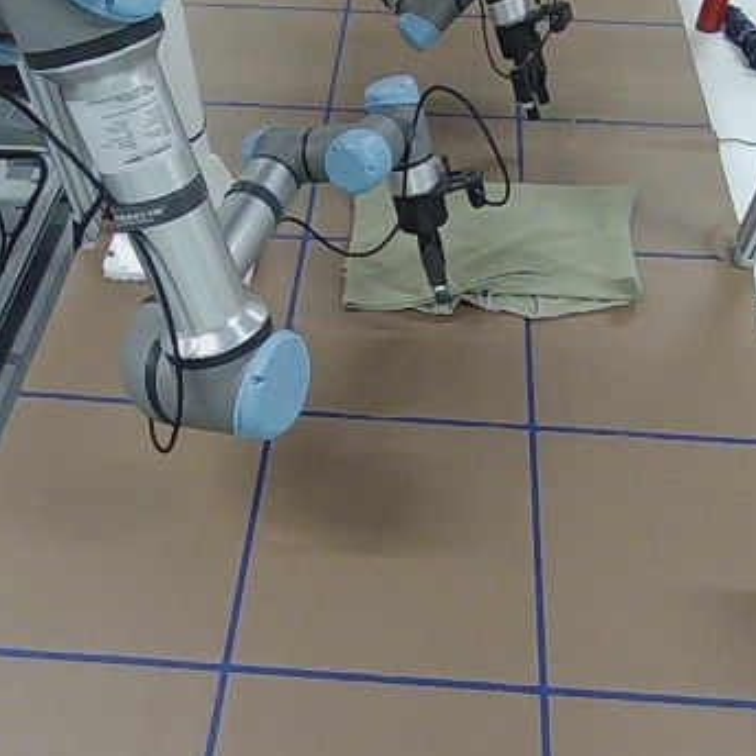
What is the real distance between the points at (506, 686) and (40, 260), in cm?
218.0
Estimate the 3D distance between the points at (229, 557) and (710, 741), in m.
0.652
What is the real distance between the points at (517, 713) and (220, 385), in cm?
53.9
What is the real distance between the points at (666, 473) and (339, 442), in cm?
48.4
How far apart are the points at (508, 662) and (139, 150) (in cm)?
72.7
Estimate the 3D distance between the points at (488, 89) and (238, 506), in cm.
114.1
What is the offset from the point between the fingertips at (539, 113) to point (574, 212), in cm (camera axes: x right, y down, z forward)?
5.7, 20.2, -4.2
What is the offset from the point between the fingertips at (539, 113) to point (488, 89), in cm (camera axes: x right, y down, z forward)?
-6.9, -13.7, 20.9
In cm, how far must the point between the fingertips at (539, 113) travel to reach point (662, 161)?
27.6
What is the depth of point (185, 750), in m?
0.967
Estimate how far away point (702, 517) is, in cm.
115.0
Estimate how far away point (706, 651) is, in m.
1.036
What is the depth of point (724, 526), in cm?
114.1
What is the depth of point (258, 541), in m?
1.127
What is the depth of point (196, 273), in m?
0.756
